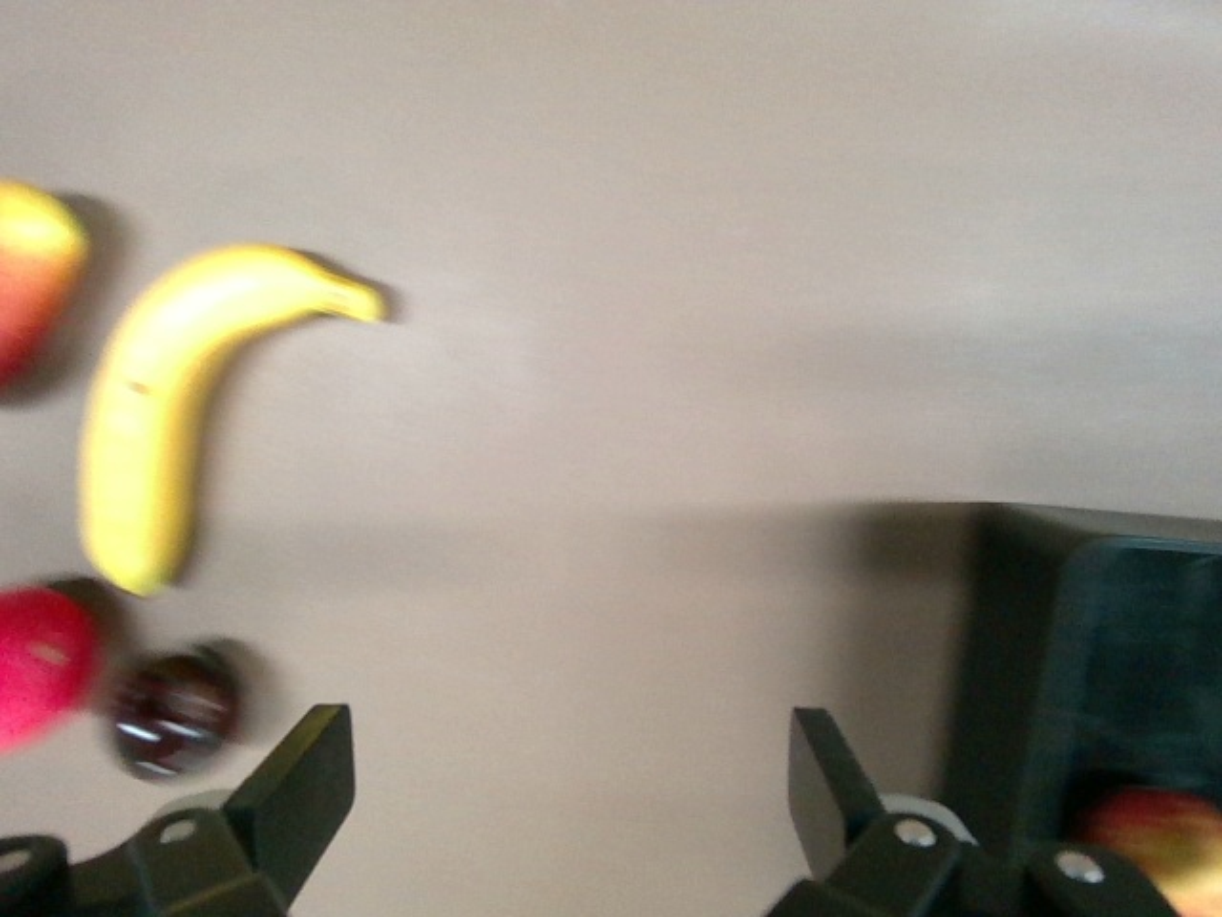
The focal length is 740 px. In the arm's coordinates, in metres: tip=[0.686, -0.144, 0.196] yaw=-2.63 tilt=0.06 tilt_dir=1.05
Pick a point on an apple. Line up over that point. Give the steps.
Apple: pixel (44, 243)
Where the gripper would land: (618, 545)
Error right in the picture ≈ -0.244 m
Error up in the picture ≈ 0.145 m
Picture right, in the arm's axes = (cos(yaw), sin(yaw)) = (cos(-2.63), sin(-2.63)) = (-0.872, -0.490)
Picture up, in the arm's axes = (-sin(yaw), cos(yaw)) = (0.490, -0.872)
Move = error right × picture right + error up × picture up = -0.244 × (-0.872, -0.490) + 0.145 × (0.490, -0.872) = (0.284, -0.007) m
New position = tip + move = (0.686, -0.144) + (0.284, -0.007) = (0.970, -0.151) m
Distance to move = √(0.284² + (-0.007)²) = 0.284 m
Lined up to begin with (within 0.02 m)? 0.284 ≥ 0.02, so no
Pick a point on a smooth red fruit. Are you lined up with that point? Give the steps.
Smooth red fruit: pixel (48, 635)
Where the gripper would land: (618, 545)
Error right in the picture ≈ -0.264 m
Error up in the picture ≈ -0.032 m
Picture right, in the arm's axes = (cos(yaw), sin(yaw)) = (cos(-2.63), sin(-2.63)) = (-0.872, -0.490)
Picture up, in the arm's axes = (-sin(yaw), cos(yaw)) = (0.490, -0.872)
Move = error right × picture right + error up × picture up = -0.264 × (-0.872, -0.490) + (-0.032) × (0.490, -0.872) = (0.215, 0.157) m
New position = tip + move = (0.686, -0.144) + (0.215, 0.157) = (0.901, 0.013) m
Distance to move = √(0.215² + 0.157²) = 0.266 m
Lined up (within 0.02 m)? 0.266 ≥ 0.02, so no
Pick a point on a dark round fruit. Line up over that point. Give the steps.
Dark round fruit: pixel (176, 702)
Where the gripper would land: (618, 545)
Error right in the picture ≈ -0.202 m
Error up in the picture ≈ -0.062 m
Picture right, in the arm's axes = (cos(yaw), sin(yaw)) = (cos(-2.63), sin(-2.63)) = (-0.872, -0.490)
Picture up, in the arm's axes = (-sin(yaw), cos(yaw)) = (0.490, -0.872)
Move = error right × picture right + error up × picture up = -0.202 × (-0.872, -0.490) + (-0.062) × (0.490, -0.872) = (0.146, 0.153) m
New position = tip + move = (0.686, -0.144) + (0.146, 0.153) = (0.832, 0.009) m
Distance to move = √(0.146² + 0.153²) = 0.211 m
Lined up to begin with (within 0.02 m)? 0.211 ≥ 0.02, so no
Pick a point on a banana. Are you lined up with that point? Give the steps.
Banana: pixel (231, 295)
Where the gripper would land: (618, 545)
Error right in the picture ≈ -0.164 m
Error up in the picture ≈ 0.121 m
Picture right, in the arm's axes = (cos(yaw), sin(yaw)) = (cos(-2.63), sin(-2.63)) = (-0.872, -0.490)
Picture up, in the arm's axes = (-sin(yaw), cos(yaw)) = (0.490, -0.872)
Move = error right × picture right + error up × picture up = -0.164 × (-0.872, -0.490) + 0.121 × (0.490, -0.872) = (0.202, -0.025) m
New position = tip + move = (0.686, -0.144) + (0.202, -0.025) = (0.888, -0.169) m
Distance to move = √(0.202² + (-0.025)²) = 0.204 m
Lined up (within 0.02 m)? 0.204 ≥ 0.02, so no
